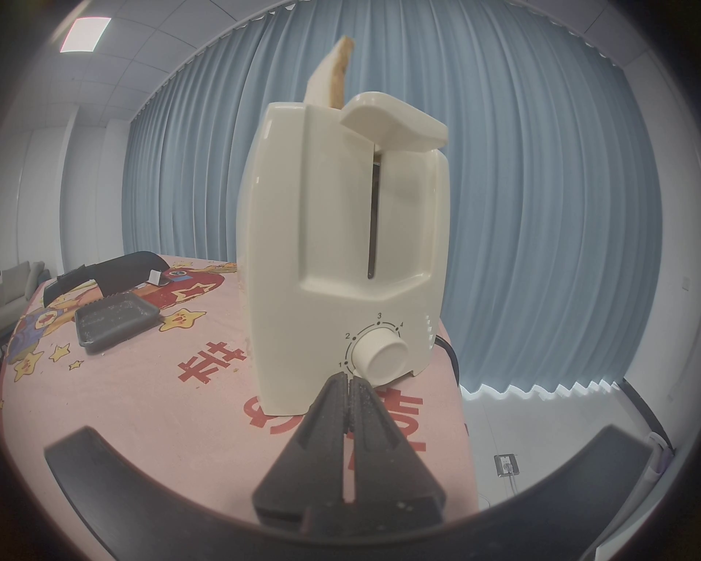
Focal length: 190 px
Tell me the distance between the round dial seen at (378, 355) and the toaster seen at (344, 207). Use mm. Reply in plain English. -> I get 72mm.
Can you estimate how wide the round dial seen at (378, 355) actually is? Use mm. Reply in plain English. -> Close to 30mm.
